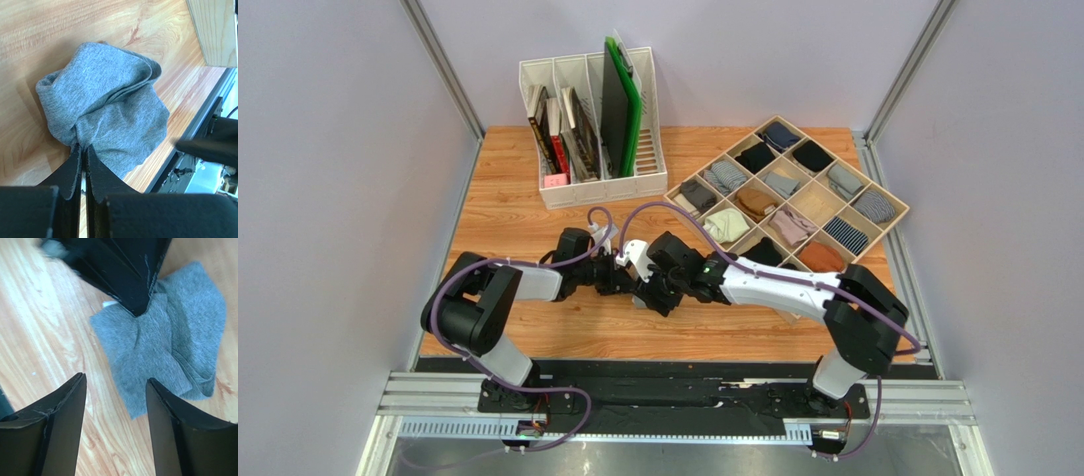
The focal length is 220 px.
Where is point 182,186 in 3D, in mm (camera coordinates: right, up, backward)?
(124, -135, -451)

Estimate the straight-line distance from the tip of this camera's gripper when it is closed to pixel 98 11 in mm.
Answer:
97

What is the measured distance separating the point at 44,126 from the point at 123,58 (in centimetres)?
7.2

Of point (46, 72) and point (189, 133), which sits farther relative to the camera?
point (189, 133)

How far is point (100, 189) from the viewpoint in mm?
74

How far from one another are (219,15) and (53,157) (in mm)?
274

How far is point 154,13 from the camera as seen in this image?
220 mm

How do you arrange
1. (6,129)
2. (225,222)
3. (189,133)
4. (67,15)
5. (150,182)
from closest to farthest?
(225,222) < (6,129) < (67,15) < (150,182) < (189,133)

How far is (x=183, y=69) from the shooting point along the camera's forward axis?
1.077 feet

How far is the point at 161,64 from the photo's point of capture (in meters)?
0.258

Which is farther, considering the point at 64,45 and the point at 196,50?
the point at 196,50

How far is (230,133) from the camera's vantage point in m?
0.172

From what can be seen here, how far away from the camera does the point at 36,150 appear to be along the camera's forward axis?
0.128 meters

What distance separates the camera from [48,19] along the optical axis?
117 millimetres

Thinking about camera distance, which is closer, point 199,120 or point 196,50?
point 196,50

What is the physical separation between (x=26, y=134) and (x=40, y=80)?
0.033 metres

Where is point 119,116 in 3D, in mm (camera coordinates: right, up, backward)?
(0, 1, -154)

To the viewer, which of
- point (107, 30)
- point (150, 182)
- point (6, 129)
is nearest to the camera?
point (6, 129)

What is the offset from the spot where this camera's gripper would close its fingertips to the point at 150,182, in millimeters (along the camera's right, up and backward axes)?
(67, -68, -164)

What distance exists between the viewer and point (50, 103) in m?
0.112

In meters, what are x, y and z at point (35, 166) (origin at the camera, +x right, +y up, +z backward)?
(-0.054, -0.031, -0.130)

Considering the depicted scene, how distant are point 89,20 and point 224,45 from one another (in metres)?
0.274

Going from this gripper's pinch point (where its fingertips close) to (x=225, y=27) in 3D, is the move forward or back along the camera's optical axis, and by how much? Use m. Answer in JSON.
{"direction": "forward", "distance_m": 0.161}

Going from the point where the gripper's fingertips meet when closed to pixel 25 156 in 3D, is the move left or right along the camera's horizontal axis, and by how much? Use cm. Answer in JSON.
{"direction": "left", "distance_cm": 3.2}

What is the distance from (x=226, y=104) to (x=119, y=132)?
63.7 centimetres

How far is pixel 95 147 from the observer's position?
0.145 m
